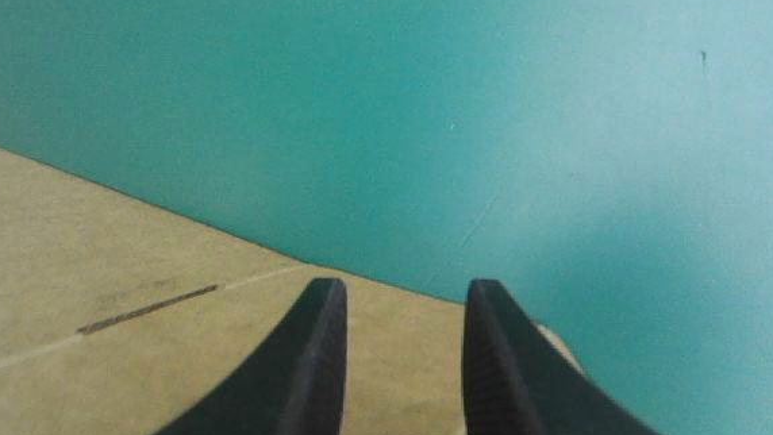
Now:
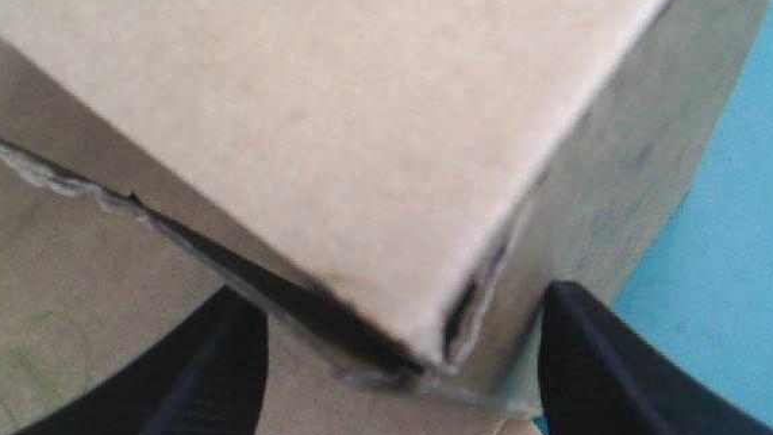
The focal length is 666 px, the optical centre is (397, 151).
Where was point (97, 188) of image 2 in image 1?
out of view
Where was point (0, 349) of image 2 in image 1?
out of view
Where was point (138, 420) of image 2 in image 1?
on the gripper
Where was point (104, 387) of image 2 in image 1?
on the gripper
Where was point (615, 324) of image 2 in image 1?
on the gripper
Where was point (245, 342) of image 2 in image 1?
on the gripper
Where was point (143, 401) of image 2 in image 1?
on the gripper
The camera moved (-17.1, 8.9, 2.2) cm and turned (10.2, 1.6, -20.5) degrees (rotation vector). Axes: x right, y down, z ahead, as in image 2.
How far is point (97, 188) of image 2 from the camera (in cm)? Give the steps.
Same point in image 1: out of view, so can't triangulate
Estimated depth ~ 30.7 cm
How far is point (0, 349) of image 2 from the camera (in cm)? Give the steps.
Same point in image 1: out of view, so can't triangulate
Estimated depth ~ 29.2 cm
